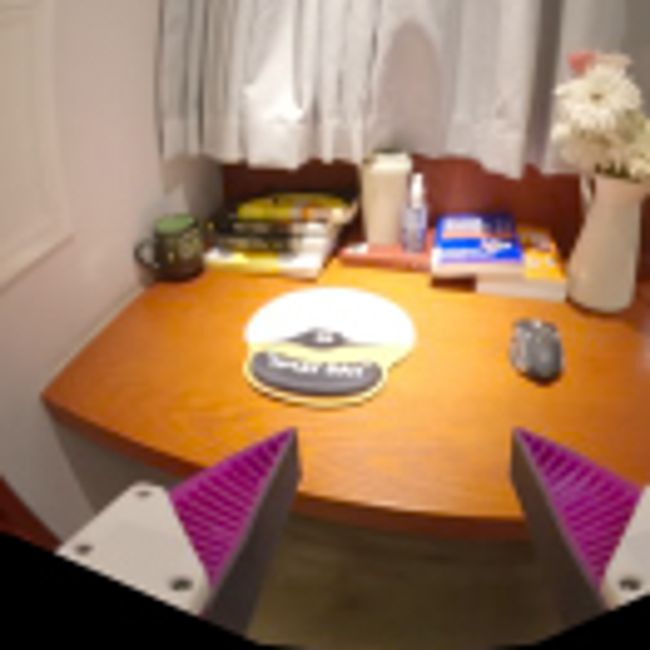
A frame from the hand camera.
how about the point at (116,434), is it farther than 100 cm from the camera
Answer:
no
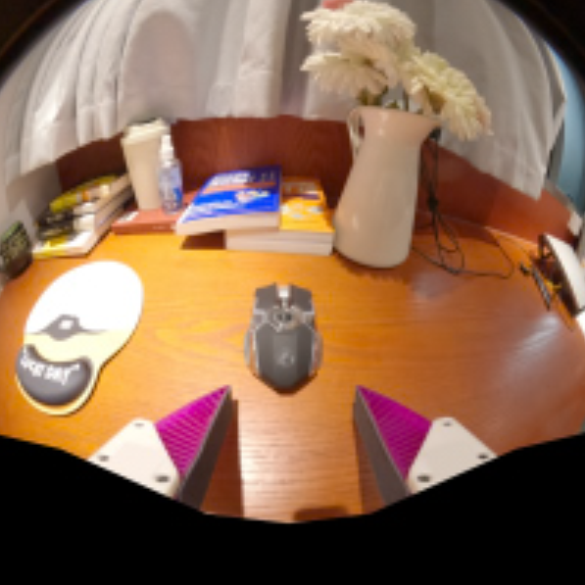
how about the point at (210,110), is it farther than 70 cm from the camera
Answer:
no
